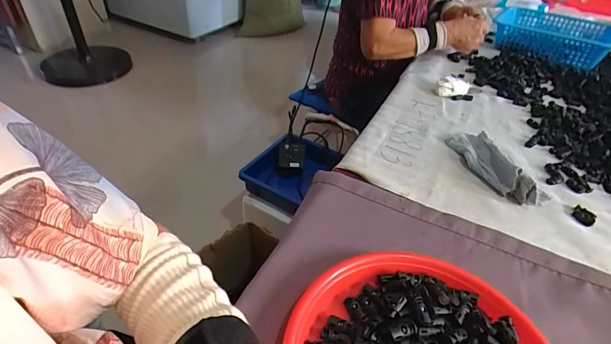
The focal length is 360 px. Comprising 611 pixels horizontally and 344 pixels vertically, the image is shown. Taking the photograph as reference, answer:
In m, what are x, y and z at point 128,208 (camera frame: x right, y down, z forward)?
(-0.131, 0.027, 0.264)

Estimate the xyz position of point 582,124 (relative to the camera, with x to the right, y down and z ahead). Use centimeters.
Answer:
(53.0, -9.0, 69.7)

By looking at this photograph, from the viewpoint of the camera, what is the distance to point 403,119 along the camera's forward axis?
0.712 m

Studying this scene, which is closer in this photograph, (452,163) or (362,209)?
(362,209)

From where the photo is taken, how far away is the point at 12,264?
187 mm

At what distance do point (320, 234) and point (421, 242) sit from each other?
0.436ft

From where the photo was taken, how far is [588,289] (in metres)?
0.429

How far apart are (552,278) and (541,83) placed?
59.7 centimetres

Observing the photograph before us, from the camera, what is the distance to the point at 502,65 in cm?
90.3

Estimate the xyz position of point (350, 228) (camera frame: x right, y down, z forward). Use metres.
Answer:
(0.060, 0.074, 0.478)

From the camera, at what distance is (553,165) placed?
61.5 centimetres

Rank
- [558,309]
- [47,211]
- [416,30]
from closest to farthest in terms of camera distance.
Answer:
[47,211] < [558,309] < [416,30]

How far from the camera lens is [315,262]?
1.457ft

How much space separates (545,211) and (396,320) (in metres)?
0.327

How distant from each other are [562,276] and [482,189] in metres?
0.162

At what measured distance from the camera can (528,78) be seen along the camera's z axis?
0.867 meters

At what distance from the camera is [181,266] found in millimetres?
271

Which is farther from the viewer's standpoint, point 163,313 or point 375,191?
point 375,191

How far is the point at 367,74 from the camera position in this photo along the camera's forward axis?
40.35 inches

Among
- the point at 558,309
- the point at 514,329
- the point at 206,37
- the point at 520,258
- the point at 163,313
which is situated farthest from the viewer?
the point at 206,37

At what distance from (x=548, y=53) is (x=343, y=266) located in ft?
3.080

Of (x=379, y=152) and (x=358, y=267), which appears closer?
(x=358, y=267)

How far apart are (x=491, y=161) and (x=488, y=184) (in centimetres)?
5.1
